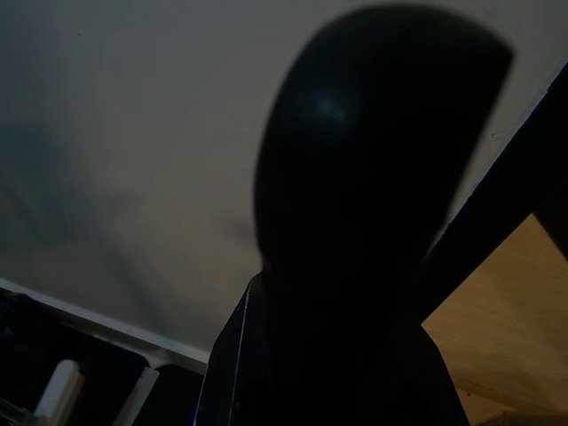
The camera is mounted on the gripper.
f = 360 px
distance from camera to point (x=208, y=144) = 32 centimetres
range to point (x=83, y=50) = 29 centimetres
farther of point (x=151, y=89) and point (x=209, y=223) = Point (x=209, y=223)
